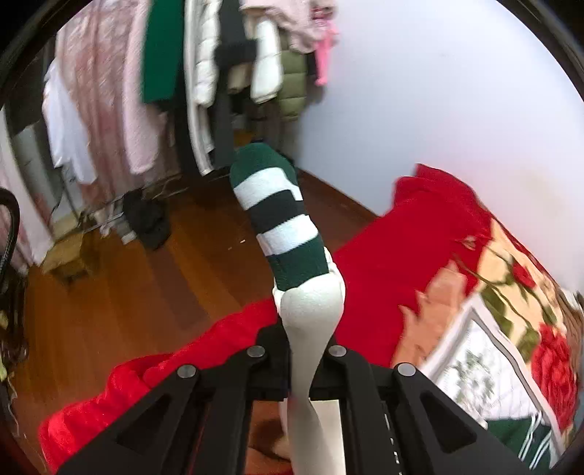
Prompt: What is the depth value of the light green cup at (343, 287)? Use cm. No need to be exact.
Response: no light green cup in this image

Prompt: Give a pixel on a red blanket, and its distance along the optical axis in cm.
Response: (383, 263), 45 centimeters

